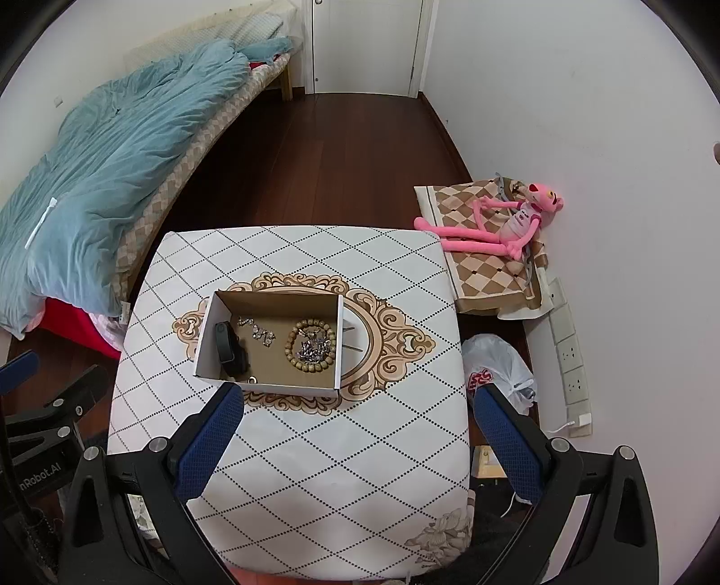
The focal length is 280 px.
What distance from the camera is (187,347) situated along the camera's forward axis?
36.7cm

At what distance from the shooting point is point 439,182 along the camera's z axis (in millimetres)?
1254

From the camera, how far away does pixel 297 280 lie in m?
0.43

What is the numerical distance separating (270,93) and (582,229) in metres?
2.34

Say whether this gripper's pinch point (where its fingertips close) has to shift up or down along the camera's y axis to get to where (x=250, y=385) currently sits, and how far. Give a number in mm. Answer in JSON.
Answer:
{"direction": "down", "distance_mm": 55}

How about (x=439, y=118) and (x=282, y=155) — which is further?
(x=439, y=118)

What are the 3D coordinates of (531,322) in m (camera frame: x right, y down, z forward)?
(0.550, 0.053, 0.761)

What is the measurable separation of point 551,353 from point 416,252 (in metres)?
0.54

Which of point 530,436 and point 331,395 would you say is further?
point 331,395

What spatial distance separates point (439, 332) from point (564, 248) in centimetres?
52.3

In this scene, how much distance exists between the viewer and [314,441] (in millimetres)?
322

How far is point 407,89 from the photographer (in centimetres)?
174.4

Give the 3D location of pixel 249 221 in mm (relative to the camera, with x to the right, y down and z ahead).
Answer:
(-460, -356, 1069)

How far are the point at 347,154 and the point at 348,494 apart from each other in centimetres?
147.1

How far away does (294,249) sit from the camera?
1.503ft

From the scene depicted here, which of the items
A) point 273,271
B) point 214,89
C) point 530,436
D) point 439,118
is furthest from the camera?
point 439,118

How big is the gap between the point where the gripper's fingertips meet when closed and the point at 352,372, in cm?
24.5

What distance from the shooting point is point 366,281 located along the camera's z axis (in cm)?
43.4

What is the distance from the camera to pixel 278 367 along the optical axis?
36.2 centimetres

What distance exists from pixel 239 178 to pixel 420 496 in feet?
4.75

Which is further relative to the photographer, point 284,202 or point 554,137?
point 284,202

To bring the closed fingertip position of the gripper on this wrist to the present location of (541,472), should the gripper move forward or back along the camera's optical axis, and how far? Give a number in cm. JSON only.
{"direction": "back", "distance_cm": 7.2}

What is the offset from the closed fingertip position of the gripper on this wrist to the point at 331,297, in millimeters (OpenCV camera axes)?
(-34, -47, 217)

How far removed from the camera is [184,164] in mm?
617

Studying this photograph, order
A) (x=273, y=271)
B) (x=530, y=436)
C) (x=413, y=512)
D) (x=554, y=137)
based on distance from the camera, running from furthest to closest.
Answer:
(x=554, y=137) → (x=273, y=271) → (x=413, y=512) → (x=530, y=436)

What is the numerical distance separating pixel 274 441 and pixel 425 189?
85.8cm

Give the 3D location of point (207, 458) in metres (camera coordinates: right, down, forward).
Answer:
(-0.051, 0.052, 0.073)
